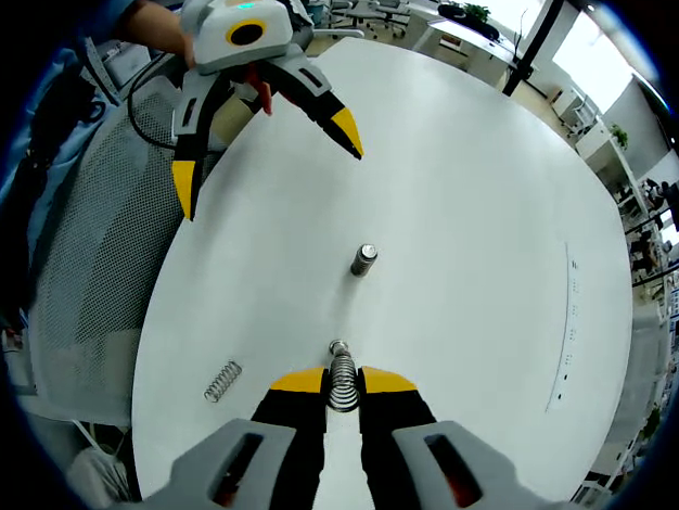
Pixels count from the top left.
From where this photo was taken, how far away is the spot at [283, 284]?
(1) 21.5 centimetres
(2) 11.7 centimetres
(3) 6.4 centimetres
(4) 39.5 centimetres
(1)

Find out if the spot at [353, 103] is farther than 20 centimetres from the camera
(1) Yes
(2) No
(1)

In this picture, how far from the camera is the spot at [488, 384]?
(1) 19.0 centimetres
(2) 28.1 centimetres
(1)

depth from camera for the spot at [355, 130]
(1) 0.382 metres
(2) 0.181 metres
(2)

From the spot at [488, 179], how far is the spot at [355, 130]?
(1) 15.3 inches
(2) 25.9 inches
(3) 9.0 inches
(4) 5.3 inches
(3)

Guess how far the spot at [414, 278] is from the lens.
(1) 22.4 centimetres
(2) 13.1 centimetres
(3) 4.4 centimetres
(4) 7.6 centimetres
(1)

